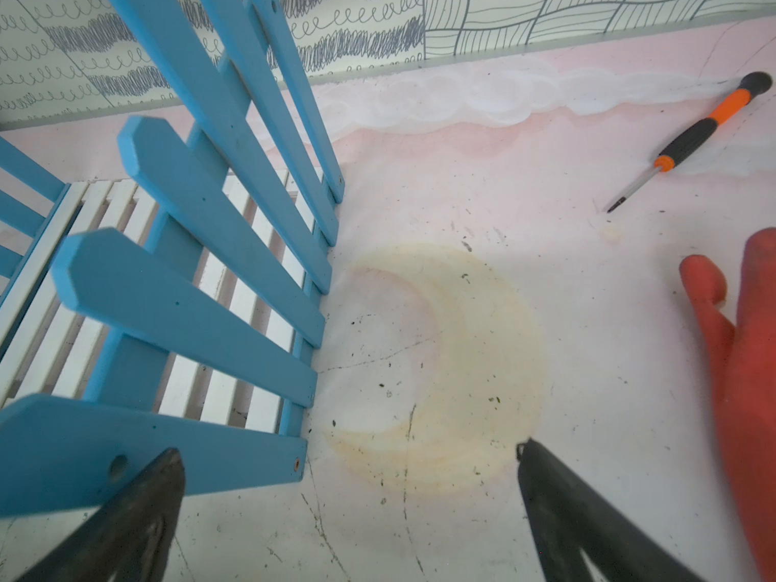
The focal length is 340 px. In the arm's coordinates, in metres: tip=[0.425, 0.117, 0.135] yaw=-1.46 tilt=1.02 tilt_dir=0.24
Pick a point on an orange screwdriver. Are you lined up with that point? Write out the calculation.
Orange screwdriver: pixel (679, 146)
Going straight down, the gripper lands at: (390, 480)
Gap right in the picture ≈ 0.204 m
Gap up in the picture ≈ 0.180 m
Picture right, in the arm's axes = (cos(yaw), sin(yaw)) = (cos(-1.46), sin(-1.46)) = (0.111, -0.994)
Picture up, in the arm's axes = (-sin(yaw), cos(yaw)) = (0.994, 0.111)
Move = gap right × picture right + gap up × picture up = 0.204 × (0.111, -0.994) + 0.180 × (0.994, 0.111) = (0.202, -0.183) m
Goal = tip + move = (0.425, 0.117) + (0.202, -0.183) = (0.627, -0.066) m
Distance to move = √(0.202² + (-0.183)²) = 0.273 m
Lined up (within 0.02 m)? 0.273 ≥ 0.02, so no
